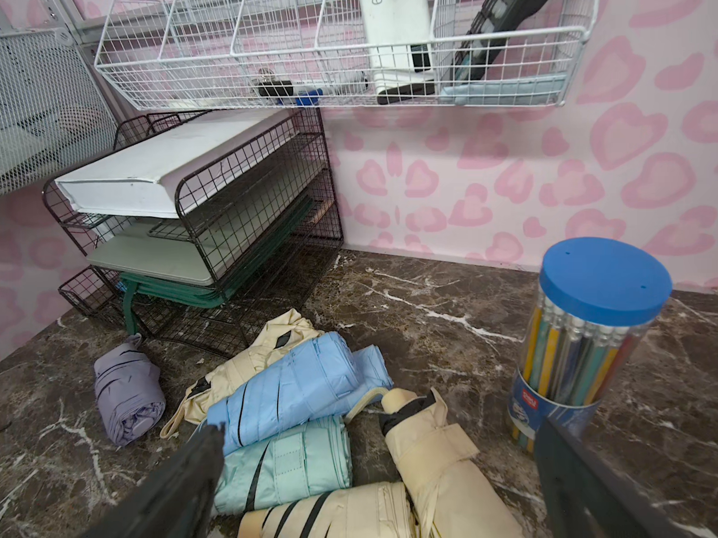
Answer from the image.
**If a torch held at the camera lights two identical objects, which ends up lit more strongly, the blue lid @ (605, 282) or the lilac umbrella @ (128, 401)?**
The blue lid.

**Discarding the one that sits lower in the picture, which of the blue lid @ (605, 282) or the lilac umbrella @ (128, 401) is kept?**
The blue lid.

**If I tell someone standing where the camera is to look left of the lilac umbrella @ (128, 401) to find the blue lid @ (605, 282), is that correct advice?**
No.

**To find the lilac umbrella @ (128, 401) in a copy of this photo flipped top-to-bottom, should you look on the left or right?**
Left.

**If both were identical tools, which would look smaller to this wrist camera, the lilac umbrella @ (128, 401) or the blue lid @ (605, 282)?**
The lilac umbrella.

**Sorting the lilac umbrella @ (128, 401) and the blue lid @ (605, 282) by pixel row counted from the top, largest first, which ends up first in the list: the lilac umbrella @ (128, 401) or the blue lid @ (605, 282)?**
The lilac umbrella.

